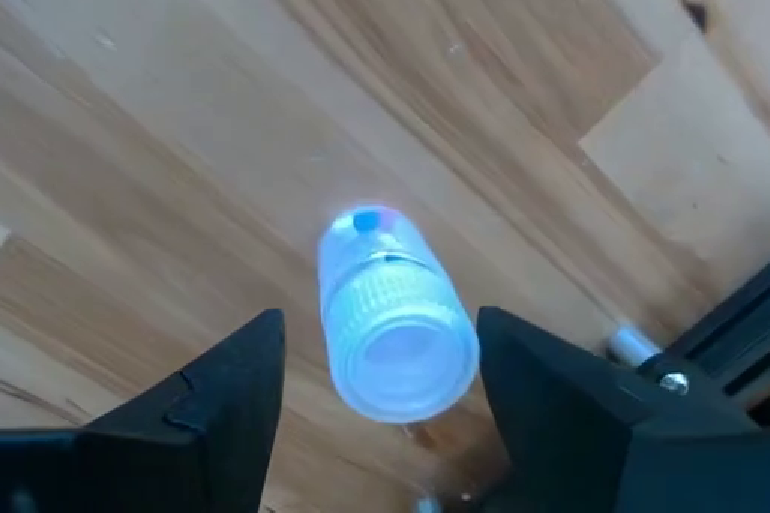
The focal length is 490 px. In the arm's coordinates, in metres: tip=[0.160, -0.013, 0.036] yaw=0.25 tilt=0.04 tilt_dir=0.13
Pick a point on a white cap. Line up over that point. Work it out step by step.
White cap: at (397, 347)
Where the gripper would land: (388, 327)
Error right in the image ≈ 0.001 m
Error up in the image ≈ 0.000 m
Image right, in the arm's axes = (cos(yaw), sin(yaw)) = (cos(0.25), sin(0.25)) = (0.969, 0.247)
Image up, in the arm's axes = (-sin(yaw), cos(yaw)) = (-0.247, 0.969)
Move = error right * image right + error up * image up = 0.001 * (0.969, 0.247) + 0.000 * (-0.247, 0.969) = (0.001, 0.000) m
Target = tip + move = (0.160, -0.013) + (0.001, 0.000) = (0.161, -0.013) m
Distance to move = sqrt(0.001^2 + 0.000^2) = 0.001 m
Lined up before the move (within 0.02 m)? 0.001 < 0.02, so yes
